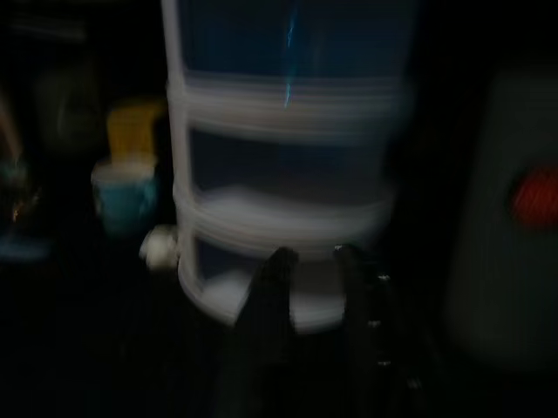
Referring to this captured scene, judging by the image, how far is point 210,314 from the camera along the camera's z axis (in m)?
0.361

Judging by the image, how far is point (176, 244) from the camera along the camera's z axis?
1.417 feet

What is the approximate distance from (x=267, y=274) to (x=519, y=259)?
0.278m

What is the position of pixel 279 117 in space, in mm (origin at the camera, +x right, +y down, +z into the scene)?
(-2, -68, 266)

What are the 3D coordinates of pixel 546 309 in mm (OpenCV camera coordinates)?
(220, 84, 295)

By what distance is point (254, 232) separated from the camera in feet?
0.996

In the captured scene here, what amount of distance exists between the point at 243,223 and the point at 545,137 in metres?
0.238

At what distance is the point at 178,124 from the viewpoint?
0.299m

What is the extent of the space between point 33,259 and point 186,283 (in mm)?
209

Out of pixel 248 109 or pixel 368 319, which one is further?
pixel 248 109

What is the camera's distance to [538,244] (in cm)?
27.4

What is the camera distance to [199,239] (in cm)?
33.7

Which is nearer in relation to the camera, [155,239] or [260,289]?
[260,289]

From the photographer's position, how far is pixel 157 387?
0.278 m

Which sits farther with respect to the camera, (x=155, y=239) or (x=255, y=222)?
(x=155, y=239)

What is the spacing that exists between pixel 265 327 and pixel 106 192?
0.444 metres

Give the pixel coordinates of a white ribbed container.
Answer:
(287,200)

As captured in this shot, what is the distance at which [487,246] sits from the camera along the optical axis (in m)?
0.310
